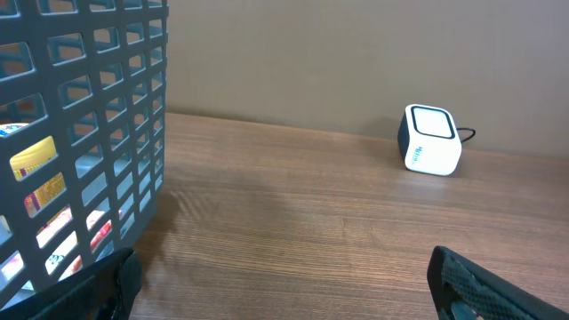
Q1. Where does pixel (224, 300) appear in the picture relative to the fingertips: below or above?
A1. Pixel (224, 300) appears below the fingertips in the picture.

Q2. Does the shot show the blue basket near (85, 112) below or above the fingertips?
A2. In the shot, the blue basket near (85, 112) is above the fingertips.

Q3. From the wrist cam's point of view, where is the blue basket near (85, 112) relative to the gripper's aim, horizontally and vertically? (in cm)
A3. You'd go 11.1 cm to the left and 2.6 cm up.

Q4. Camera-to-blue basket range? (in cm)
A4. I'd say 16.0 cm.

